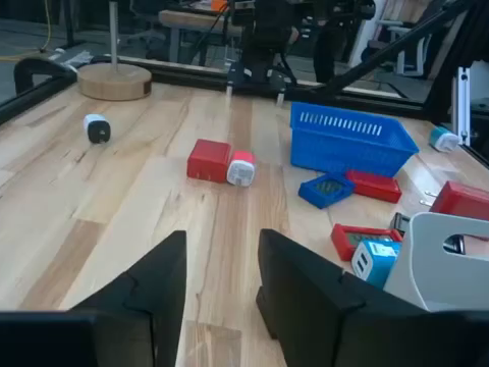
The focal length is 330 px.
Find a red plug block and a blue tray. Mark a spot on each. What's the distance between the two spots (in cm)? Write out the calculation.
Red plug block: at (463, 200), depth ≈ 34.3 cm
Blue tray: at (344, 139), depth ≈ 41.3 cm
Gap in the image plane ≈ 12.0 cm
Depth gap = 41.3 - 34.3 = 7.0 cm
Distance = √(gap in the image plane² + depth gap²) = √(12.0² + 7.0²) = 13.9 cm
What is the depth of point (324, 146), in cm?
42.5
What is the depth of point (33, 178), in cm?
37.1
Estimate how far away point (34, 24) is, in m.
4.876
